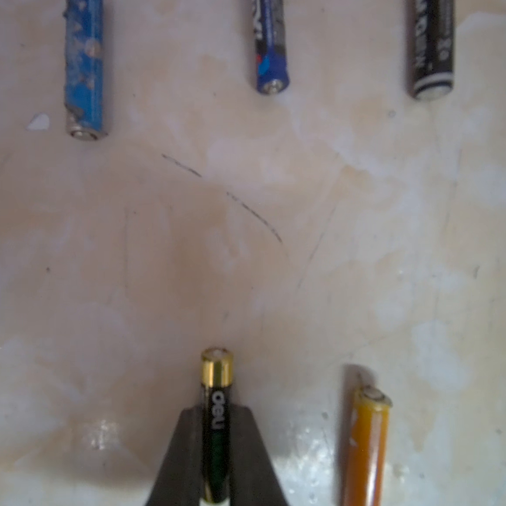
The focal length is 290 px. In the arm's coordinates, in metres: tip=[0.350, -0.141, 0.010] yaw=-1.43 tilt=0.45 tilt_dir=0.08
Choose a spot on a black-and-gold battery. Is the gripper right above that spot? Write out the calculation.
Black-and-gold battery: pixel (216, 376)
Going straight down, the gripper lands at: (213, 423)
Offset right in the picture ≈ 0.001 m
Offset up in the picture ≈ 0.017 m
Picture right, in the arm's axes = (cos(yaw), sin(yaw)) = (cos(-1.43), sin(-1.43)) = (0.140, -0.990)
Picture up, in the arm's axes = (-sin(yaw), cos(yaw)) = (0.990, 0.140)
Move = offset right × picture right + offset up × picture up = 0.001 × (0.140, -0.990) + 0.017 × (0.990, 0.140) = (0.017, 0.001) m
Target = tip + move = (0.350, -0.141) + (0.017, 0.001) = (0.367, -0.140) m
Length of the move = √(0.017² + 0.001²) = 0.017 m
Lined up (within 0.02 m)? 0.017 < 0.02, so yes
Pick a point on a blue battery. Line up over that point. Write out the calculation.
Blue battery: pixel (86, 68)
Going straight down, the gripper lands at: (213, 423)
Offset right in the picture ≈ -0.037 m
Offset up in the picture ≈ 0.104 m
Picture right, in the arm's axes = (cos(yaw), sin(yaw)) = (cos(-1.43), sin(-1.43)) = (0.140, -0.990)
Picture up, in the arm's axes = (-sin(yaw), cos(yaw)) = (0.990, 0.140)
Move = offset right × picture right + offset up × picture up = -0.037 × (0.140, -0.990) + 0.104 × (0.990, 0.140) = (0.098, 0.051) m
Target = tip + move = (0.350, -0.141) + (0.098, 0.051) = (0.448, -0.090) m
Length of the move = √(0.098² + 0.051²) = 0.110 m
Lined up before the move (within 0.02 m)? 0.110 ≥ 0.02, so no
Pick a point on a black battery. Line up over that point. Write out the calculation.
Black battery: pixel (431, 45)
Going straight down, the gripper lands at: (213, 423)
Offset right in the picture ≈ 0.067 m
Offset up in the picture ≈ 0.111 m
Picture right, in the arm's axes = (cos(yaw), sin(yaw)) = (cos(-1.43), sin(-1.43)) = (0.140, -0.990)
Picture up, in the arm's axes = (-sin(yaw), cos(yaw)) = (0.990, 0.140)
Move = offset right × picture right + offset up × picture up = 0.067 × (0.140, -0.990) + 0.111 × (0.990, 0.140) = (0.119, -0.051) m
Target = tip + move = (0.350, -0.141) + (0.119, -0.051) = (0.469, -0.192) m
Length of the move = √(0.119² + (-0.051)²) = 0.129 m
Lined up before the move (within 0.02 m)? 0.129 ≥ 0.02, so no
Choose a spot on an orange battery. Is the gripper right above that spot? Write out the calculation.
Orange battery: pixel (367, 452)
Going straight down, the gripper lands at: (213, 423)
Offset right in the picture ≈ 0.049 m
Offset up in the picture ≈ -0.007 m
Picture right, in the arm's axes = (cos(yaw), sin(yaw)) = (cos(-1.43), sin(-1.43)) = (0.140, -0.990)
Picture up, in the arm's axes = (-sin(yaw), cos(yaw)) = (0.990, 0.140)
Move = offset right × picture right + offset up × picture up = 0.049 × (0.140, -0.990) + (-0.007) × (0.990, 0.140) = (0.000, -0.049) m
Target = tip + move = (0.350, -0.141) + (0.000, -0.049) = (0.350, -0.190) m
Length of the move = √(0.000² + (-0.049)²) = 0.049 m
Lined up (within 0.02 m)? 0.049 ≥ 0.02, so no
